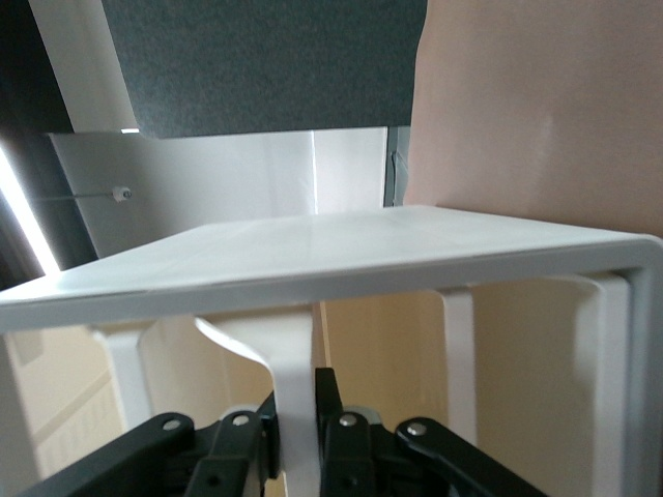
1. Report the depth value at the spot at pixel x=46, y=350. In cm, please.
19.0 cm
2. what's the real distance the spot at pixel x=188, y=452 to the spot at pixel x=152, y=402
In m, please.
0.062 m
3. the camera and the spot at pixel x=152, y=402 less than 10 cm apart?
No
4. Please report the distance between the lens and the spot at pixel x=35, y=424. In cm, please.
18.3 cm
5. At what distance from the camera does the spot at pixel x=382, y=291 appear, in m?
0.156 m
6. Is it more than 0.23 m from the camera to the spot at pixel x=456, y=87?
Yes
